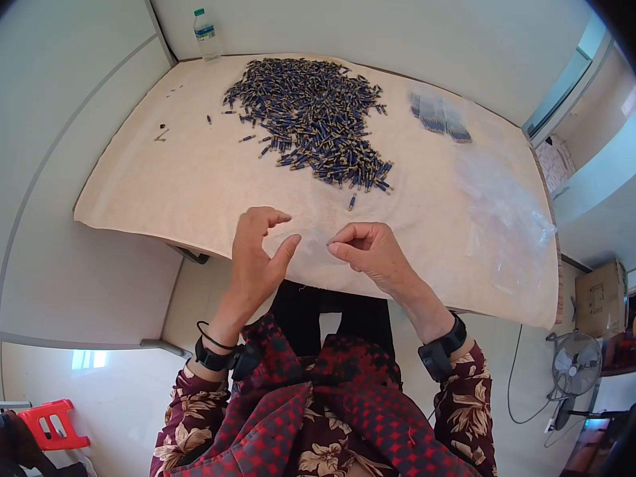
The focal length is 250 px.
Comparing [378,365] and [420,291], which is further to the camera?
[378,365]

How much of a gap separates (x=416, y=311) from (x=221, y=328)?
25.7 cm

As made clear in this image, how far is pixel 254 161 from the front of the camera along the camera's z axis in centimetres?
47.3

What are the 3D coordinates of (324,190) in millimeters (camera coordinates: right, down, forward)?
(13, -91, 454)

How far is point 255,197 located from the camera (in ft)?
1.45

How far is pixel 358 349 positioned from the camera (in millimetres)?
484

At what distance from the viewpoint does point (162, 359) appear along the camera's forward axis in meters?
0.91

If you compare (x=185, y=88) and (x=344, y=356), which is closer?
(x=344, y=356)

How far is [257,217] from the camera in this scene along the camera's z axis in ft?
0.95

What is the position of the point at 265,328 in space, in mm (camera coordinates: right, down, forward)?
(-127, 220, 557)

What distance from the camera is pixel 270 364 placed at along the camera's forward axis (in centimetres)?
47.1

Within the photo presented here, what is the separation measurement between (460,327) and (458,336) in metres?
0.01

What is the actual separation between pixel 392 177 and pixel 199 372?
0.49 metres

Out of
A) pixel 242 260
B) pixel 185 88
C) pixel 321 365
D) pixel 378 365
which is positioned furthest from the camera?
pixel 185 88

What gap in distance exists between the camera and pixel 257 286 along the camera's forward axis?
278 mm

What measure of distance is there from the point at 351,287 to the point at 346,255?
0.11m

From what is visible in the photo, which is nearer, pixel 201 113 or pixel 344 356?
pixel 344 356

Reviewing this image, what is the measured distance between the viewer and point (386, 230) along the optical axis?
308 mm

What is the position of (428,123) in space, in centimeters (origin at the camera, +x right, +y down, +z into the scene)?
(29.8, -30.3, 54.9)

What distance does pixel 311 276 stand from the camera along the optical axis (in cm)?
39.4

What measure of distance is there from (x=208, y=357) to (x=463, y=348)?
1.201 feet

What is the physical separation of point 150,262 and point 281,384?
0.96 m

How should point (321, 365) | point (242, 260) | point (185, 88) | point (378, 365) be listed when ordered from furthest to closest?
point (185, 88) → point (378, 365) → point (321, 365) → point (242, 260)
